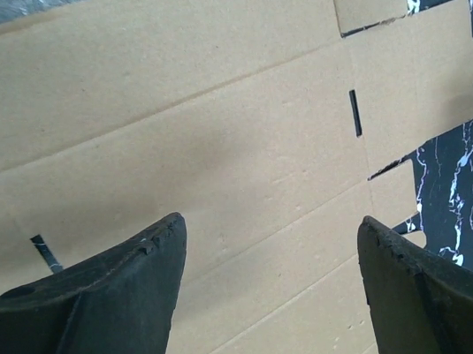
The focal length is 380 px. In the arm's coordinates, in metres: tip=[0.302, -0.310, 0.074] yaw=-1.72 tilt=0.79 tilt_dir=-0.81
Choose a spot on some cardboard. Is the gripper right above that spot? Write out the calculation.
Cardboard: pixel (143, 109)
Going straight down, the gripper lands at: (214, 183)
Gap right in the picture ~ -0.031 m
Gap up in the picture ~ 0.040 m
Picture right, in the arm's axes = (cos(yaw), sin(yaw)) = (cos(-1.72), sin(-1.72)) = (-0.149, -0.989)
Picture up, in the arm's axes = (-sin(yaw), cos(yaw)) = (0.989, -0.149)
Move = gap right * picture right + gap up * picture up = -0.031 * (-0.149, -0.989) + 0.040 * (0.989, -0.149) = (0.044, 0.025) m
New position = tip + move = (0.302, -0.310) + (0.044, 0.025) = (0.346, -0.285) m
Length of the move = sqrt(0.044**2 + 0.025**2) = 0.051 m
Lined up (within 0.02 m)? 0.051 >= 0.02, so no
